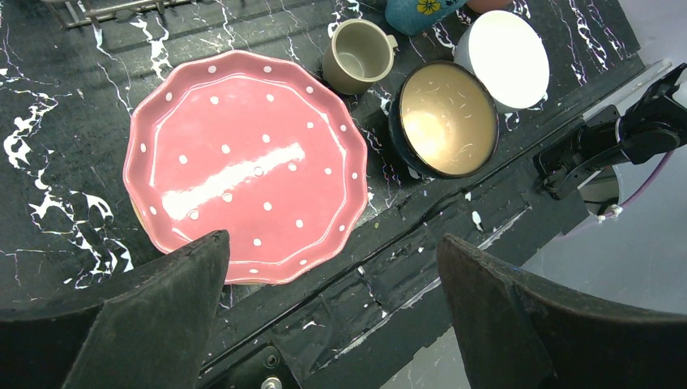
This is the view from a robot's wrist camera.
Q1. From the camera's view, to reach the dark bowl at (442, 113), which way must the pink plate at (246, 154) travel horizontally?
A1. right

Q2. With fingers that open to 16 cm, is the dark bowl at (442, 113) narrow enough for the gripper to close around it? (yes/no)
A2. yes

